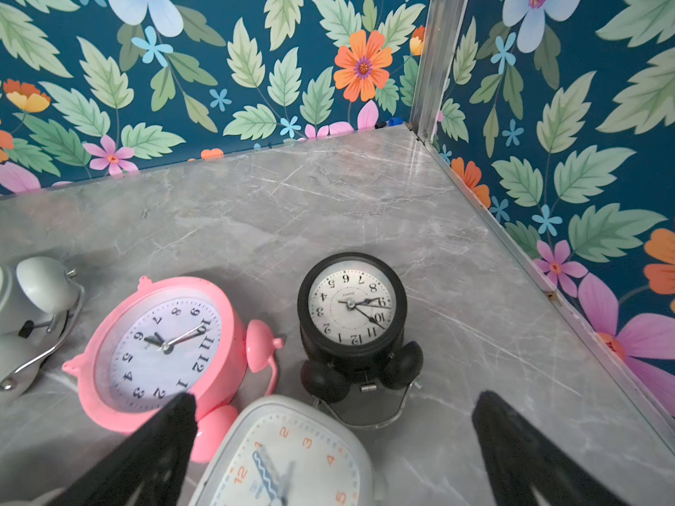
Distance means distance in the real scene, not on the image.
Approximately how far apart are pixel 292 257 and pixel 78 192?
318mm

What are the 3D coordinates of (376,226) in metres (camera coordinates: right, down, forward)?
(0.044, -0.028, 0.324)

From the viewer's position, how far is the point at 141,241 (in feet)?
1.01

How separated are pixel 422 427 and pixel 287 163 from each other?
335 millimetres

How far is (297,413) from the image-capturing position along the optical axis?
165 mm

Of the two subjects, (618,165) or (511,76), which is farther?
(511,76)

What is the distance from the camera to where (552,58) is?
283mm

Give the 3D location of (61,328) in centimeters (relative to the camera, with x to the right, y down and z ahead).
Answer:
(-24.7, 6.3, 24.4)

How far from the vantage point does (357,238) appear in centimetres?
31.2

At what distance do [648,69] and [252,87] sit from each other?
15.19 inches

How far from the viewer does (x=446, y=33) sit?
38.5 cm

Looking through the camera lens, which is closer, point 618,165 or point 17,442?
point 17,442

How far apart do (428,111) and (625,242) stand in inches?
11.83

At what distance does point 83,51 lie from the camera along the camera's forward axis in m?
0.29

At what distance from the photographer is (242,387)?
0.709 feet

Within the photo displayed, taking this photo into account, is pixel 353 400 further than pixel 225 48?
No

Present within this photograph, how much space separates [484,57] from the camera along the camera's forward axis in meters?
0.35
